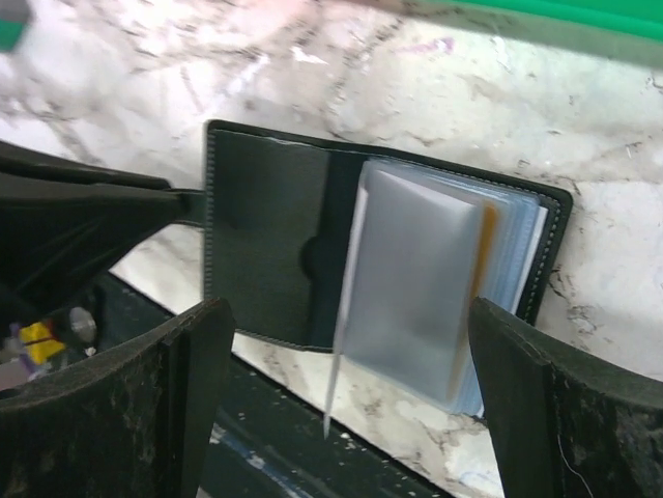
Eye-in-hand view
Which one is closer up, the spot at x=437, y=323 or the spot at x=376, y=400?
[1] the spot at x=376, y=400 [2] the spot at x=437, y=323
[2] the spot at x=437, y=323
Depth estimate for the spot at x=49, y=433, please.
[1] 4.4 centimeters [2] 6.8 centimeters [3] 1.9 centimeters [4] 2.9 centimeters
[2] 6.8 centimeters
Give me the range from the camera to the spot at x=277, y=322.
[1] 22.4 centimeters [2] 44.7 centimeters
[1] 22.4 centimeters
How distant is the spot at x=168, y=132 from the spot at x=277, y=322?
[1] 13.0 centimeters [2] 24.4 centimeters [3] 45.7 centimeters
[1] 13.0 centimeters
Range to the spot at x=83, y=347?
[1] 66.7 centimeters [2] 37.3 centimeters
[2] 37.3 centimeters
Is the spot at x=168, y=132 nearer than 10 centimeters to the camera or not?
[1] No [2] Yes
[1] No
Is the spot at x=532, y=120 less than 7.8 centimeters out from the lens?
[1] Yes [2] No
[2] No
